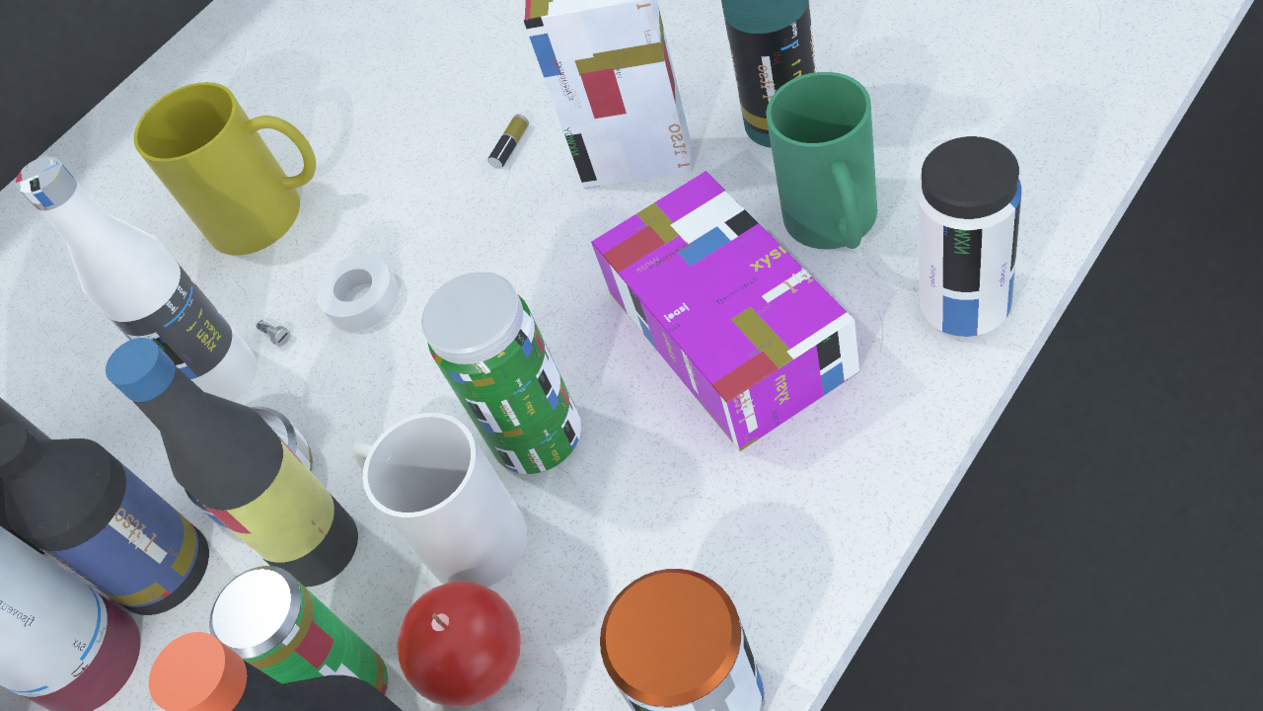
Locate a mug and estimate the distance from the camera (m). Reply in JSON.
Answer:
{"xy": [225, 169], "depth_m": 0.915}

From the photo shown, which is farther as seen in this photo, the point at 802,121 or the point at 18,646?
the point at 802,121

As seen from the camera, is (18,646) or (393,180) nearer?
(18,646)

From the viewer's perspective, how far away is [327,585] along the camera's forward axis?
790mm

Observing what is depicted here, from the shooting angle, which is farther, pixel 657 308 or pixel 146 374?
pixel 657 308

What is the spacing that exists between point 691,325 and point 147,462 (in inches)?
16.91

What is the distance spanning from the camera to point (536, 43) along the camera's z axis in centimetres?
82.2

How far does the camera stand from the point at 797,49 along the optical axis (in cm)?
85.1

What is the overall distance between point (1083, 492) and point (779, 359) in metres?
0.980

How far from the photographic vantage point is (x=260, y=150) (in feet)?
3.095

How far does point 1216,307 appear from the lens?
1670 millimetres

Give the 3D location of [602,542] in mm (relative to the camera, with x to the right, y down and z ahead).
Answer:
(-19, 122, 764)

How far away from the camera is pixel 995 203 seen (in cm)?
68.4

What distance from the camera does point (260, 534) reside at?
0.727 metres

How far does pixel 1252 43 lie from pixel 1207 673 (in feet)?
3.559

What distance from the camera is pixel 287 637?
62.8cm

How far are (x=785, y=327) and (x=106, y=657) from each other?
48.7 centimetres

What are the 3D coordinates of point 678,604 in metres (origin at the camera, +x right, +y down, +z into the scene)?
(0.024, 0.129, 0.611)

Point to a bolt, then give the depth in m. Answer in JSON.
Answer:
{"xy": [274, 333], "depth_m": 0.908}
